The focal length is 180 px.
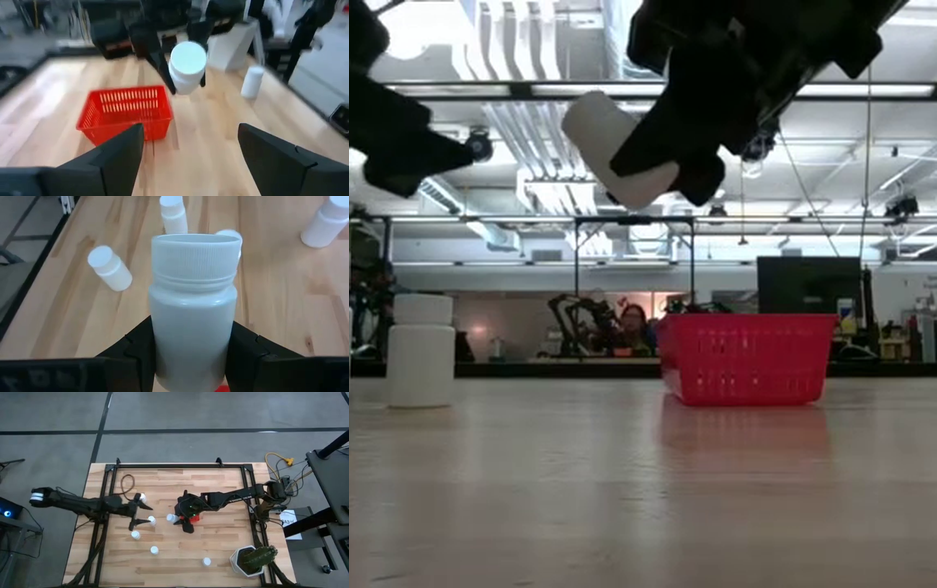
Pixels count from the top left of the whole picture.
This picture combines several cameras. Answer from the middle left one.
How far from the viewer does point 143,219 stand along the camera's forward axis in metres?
0.356

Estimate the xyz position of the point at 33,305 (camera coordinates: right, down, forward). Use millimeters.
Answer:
(-242, 23, 301)

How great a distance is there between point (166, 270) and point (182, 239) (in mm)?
25

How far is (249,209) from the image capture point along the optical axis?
32.3 centimetres

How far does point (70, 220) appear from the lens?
39.3 cm

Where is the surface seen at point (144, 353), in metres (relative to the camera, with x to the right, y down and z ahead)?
(-0.011, 0.024, 0.067)

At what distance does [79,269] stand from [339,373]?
0.358 metres

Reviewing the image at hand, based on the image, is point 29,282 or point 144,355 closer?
point 144,355

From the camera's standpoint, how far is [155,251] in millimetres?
62

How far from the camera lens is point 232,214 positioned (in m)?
0.324

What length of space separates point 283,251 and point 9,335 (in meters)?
0.452

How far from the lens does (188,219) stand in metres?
0.336

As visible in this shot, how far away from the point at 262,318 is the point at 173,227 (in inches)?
7.76

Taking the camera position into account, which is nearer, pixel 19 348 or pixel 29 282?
pixel 19 348

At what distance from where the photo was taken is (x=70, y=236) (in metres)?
0.370

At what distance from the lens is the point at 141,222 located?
1.160 ft

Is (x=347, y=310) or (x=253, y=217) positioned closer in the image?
(x=347, y=310)

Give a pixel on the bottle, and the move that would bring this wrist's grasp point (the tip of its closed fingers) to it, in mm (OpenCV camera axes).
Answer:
[193, 307], offset (-4, -14, -50)
